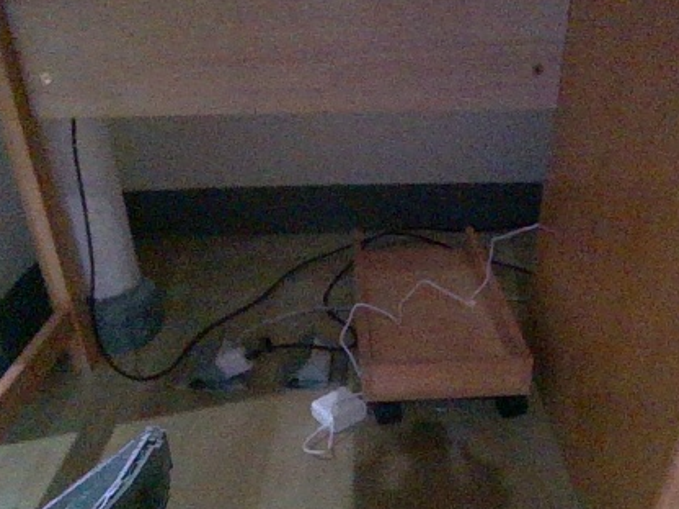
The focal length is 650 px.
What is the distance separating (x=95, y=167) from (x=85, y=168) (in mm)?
15

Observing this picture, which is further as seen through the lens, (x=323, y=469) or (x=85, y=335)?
(x=85, y=335)

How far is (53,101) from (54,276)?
0.264 meters

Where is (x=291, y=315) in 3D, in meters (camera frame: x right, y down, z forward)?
(-0.088, 0.115, 1.206)

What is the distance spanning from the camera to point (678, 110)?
1.774 feet

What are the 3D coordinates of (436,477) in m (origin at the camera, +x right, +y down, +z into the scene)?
(0.127, 0.291, 0.822)

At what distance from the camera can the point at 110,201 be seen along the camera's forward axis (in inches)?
41.83

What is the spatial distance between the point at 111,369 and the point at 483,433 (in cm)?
60.0

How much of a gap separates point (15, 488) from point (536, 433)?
0.699m

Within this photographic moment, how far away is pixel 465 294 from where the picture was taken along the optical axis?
1097 millimetres

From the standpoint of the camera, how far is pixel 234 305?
1.256 m

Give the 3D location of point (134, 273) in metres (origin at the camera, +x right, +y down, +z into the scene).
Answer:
(-0.349, 0.034, 1.133)

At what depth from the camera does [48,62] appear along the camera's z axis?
90.2 cm

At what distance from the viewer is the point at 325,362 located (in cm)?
104.6

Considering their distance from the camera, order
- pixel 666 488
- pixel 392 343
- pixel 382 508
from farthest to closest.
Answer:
pixel 392 343
pixel 382 508
pixel 666 488

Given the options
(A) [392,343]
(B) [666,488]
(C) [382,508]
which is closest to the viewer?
(B) [666,488]

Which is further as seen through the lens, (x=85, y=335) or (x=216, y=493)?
(x=85, y=335)

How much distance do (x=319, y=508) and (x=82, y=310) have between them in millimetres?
529

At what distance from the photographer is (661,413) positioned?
558mm

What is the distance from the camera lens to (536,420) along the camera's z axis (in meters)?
0.912

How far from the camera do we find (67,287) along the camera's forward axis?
3.376 ft

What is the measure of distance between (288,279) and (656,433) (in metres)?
0.863
